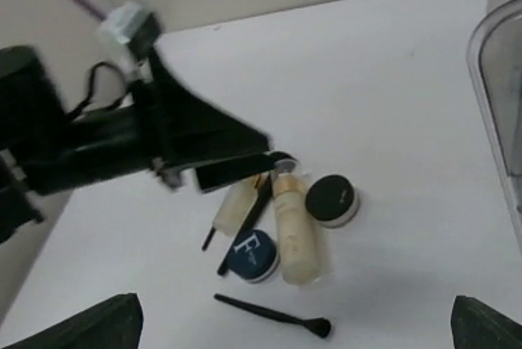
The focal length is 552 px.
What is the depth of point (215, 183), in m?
0.520
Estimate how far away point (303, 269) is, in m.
0.626
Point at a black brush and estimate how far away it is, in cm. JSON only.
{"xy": [274, 315], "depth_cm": 63.8}
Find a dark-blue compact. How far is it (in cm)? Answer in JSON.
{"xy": [253, 256], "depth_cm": 67.2}
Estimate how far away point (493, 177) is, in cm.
61.4
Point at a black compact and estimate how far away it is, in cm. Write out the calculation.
Location: (333, 199)
Opposite edges: (316, 184), (352, 220)
Apparent size = sqrt((352 - 316)^2 + (220 - 184)^2) = 51 px
Actual size: about 6.5 cm
Distance from the camera = focal length * actual size / apparent size = 552 * 6.5 / 51 = 70.4 cm
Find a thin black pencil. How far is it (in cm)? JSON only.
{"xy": [245, 226], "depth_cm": 72.8}
